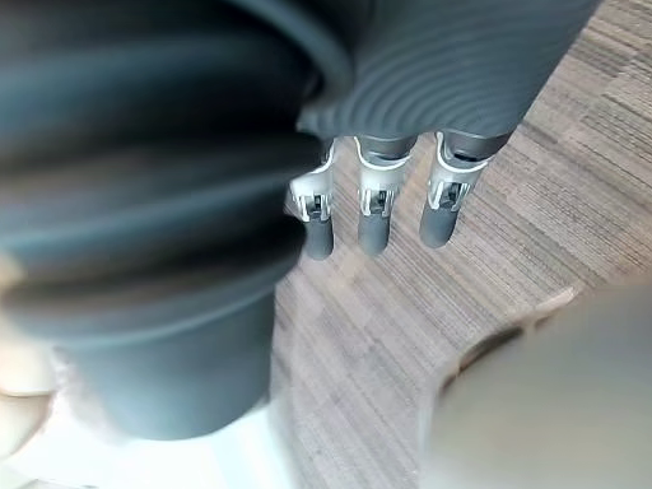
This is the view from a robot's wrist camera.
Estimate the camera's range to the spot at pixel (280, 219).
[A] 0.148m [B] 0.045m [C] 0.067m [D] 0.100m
C
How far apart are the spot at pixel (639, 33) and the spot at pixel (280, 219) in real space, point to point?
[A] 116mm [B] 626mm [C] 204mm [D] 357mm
B
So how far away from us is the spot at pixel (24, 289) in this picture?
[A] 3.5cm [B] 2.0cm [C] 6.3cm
C
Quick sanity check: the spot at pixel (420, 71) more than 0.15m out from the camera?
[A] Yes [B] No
B
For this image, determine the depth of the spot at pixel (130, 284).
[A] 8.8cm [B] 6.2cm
B
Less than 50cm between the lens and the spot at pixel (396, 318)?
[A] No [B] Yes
A
